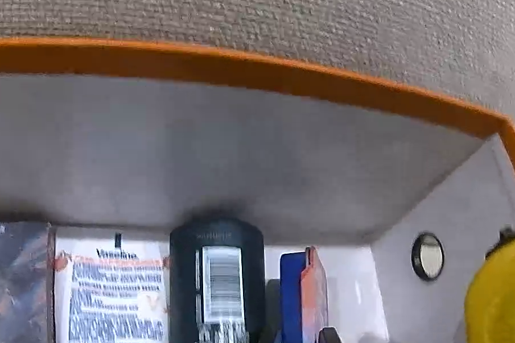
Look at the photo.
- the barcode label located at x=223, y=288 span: 0.03 m
